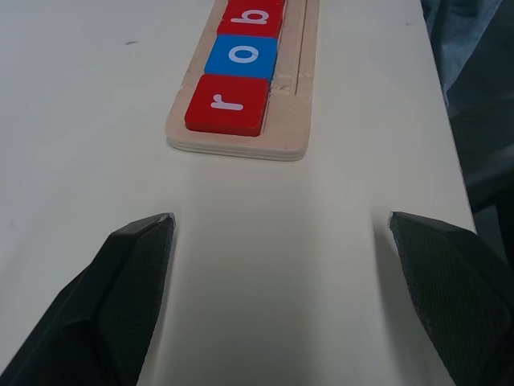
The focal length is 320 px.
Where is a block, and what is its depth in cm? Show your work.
Position in the image: (227, 104)
Opposite edges: (190, 101), (265, 108)
Apparent span = √((265 - 190)² + (108 - 101)²) = 75 px
True span ≈ 3.2 cm
Depth = focal length · true span / apparent span = 320 · 3.2 / 75 = 13.7 cm
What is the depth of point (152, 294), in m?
0.085
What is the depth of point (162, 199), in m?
0.121
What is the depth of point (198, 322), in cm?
9.7
